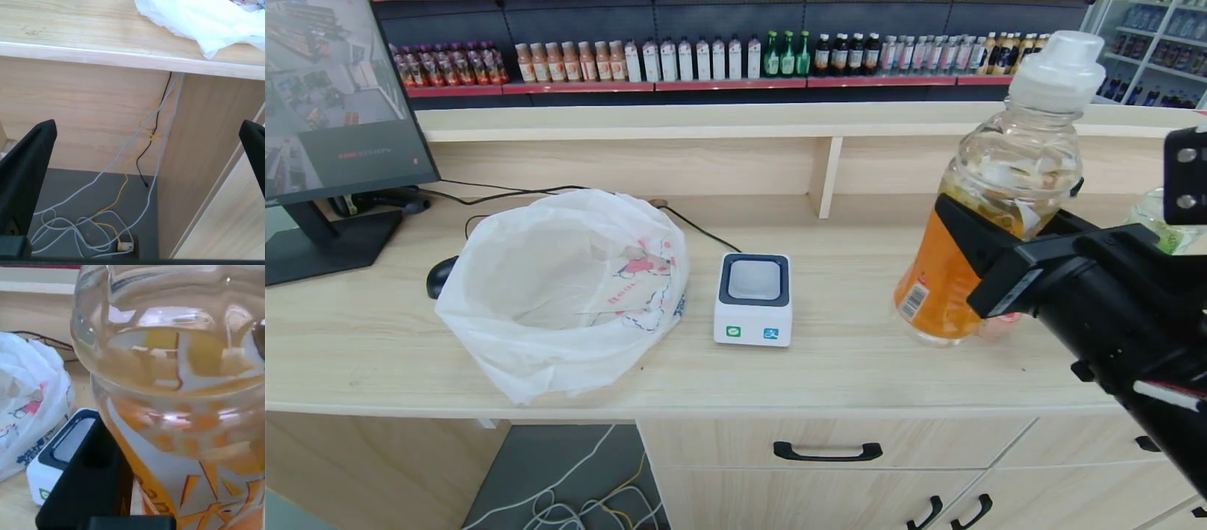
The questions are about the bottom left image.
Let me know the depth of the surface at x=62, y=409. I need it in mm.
467
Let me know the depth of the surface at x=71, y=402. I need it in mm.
497
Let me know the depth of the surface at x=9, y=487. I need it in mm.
398
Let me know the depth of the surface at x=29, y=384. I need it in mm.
560
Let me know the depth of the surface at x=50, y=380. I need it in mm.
516
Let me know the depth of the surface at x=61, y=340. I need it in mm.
774
